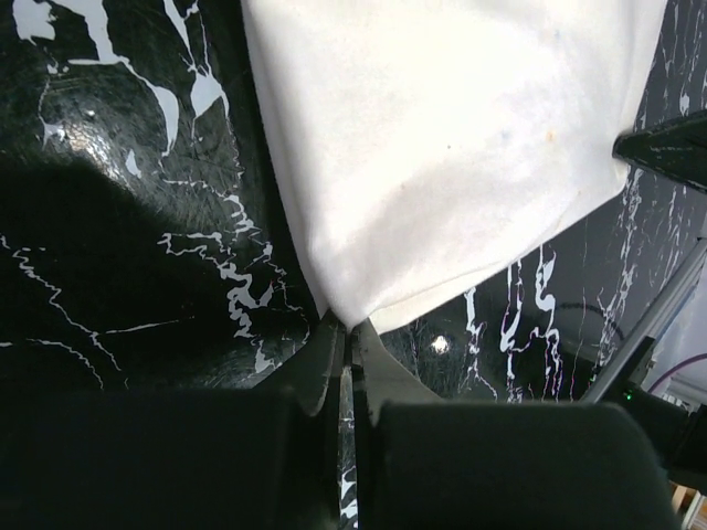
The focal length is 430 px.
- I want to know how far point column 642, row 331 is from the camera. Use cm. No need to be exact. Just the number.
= 51
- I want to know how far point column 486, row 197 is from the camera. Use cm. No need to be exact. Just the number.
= 17
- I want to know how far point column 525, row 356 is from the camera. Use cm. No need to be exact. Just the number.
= 29
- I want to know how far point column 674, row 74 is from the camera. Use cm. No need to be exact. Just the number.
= 31
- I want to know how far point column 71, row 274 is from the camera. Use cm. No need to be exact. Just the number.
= 10
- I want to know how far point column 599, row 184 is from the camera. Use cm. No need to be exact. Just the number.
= 26
